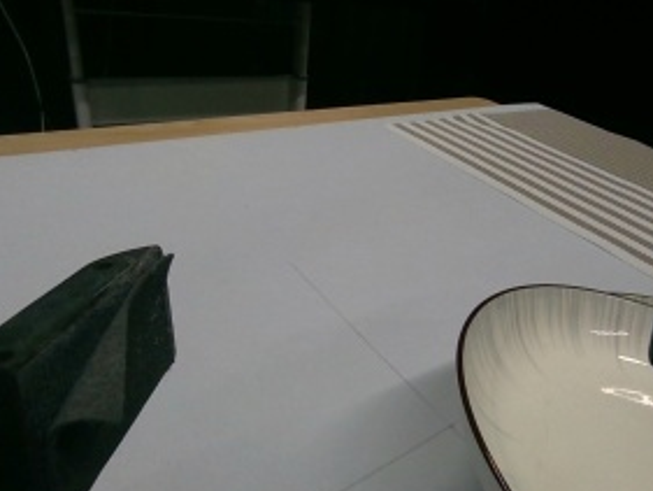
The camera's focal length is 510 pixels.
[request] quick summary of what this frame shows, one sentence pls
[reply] A dark gripper finger on the left reaches over a white-covered table with a glossy dish on the right and a striped sheet near the far edge.
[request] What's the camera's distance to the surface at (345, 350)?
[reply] 0.247 m
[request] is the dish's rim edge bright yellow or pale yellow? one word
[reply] Brown
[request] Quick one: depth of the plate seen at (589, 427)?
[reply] 0.206 m
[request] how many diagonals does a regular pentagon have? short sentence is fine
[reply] A regular pentagon has five diagonals.
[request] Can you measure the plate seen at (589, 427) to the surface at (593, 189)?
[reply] 0.307 m
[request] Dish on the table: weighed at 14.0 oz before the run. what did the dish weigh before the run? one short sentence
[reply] The dish weighed 14.0 oz.
